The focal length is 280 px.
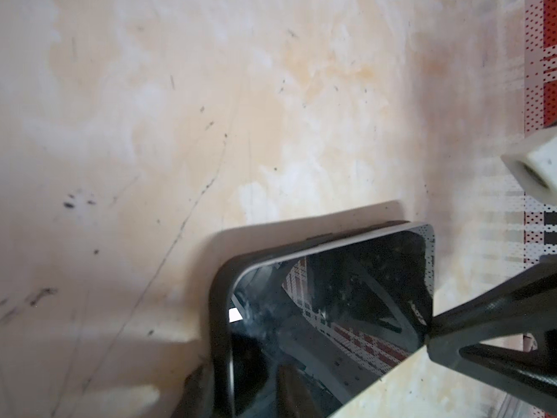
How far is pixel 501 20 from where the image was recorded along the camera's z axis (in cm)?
36.6

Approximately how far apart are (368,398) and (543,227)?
0.523 metres

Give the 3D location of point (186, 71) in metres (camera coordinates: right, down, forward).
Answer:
(-0.030, -0.041, 0.089)

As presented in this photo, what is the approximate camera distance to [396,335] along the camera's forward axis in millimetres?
153

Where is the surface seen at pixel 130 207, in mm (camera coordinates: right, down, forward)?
(-42, 0, 77)

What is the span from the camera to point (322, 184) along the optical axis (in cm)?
13.8

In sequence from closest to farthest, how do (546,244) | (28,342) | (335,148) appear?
(28,342)
(335,148)
(546,244)

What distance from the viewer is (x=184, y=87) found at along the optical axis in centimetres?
8.9

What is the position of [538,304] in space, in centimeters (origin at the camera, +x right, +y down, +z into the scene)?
(12.9, 4.5, 15.9)

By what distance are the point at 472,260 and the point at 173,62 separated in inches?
12.66

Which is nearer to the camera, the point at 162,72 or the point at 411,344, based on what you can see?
the point at 162,72

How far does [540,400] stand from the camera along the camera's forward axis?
0.518 feet

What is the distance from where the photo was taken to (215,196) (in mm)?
97

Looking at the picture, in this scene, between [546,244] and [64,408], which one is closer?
[64,408]

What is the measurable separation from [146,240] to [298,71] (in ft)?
0.300

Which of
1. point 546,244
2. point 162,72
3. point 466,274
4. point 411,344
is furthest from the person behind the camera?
point 546,244

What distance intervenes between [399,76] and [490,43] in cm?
22.3

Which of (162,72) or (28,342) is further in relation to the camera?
(162,72)

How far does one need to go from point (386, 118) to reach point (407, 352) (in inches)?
4.88

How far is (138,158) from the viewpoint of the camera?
0.258ft

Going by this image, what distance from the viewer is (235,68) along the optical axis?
0.102 m

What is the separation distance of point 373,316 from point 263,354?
6.4 cm

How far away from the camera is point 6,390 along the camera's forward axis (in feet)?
0.189
